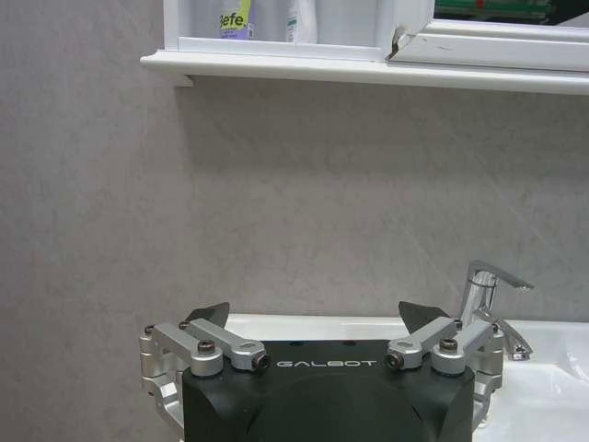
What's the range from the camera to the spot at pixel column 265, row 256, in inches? 23.6 inches
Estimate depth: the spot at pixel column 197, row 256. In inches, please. 23.5 inches
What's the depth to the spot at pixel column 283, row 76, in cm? 44.8 centimeters
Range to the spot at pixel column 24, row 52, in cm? 53.2 centimeters
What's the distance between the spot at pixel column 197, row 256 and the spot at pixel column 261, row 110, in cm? 25.5 centimeters
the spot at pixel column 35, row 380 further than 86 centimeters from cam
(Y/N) N
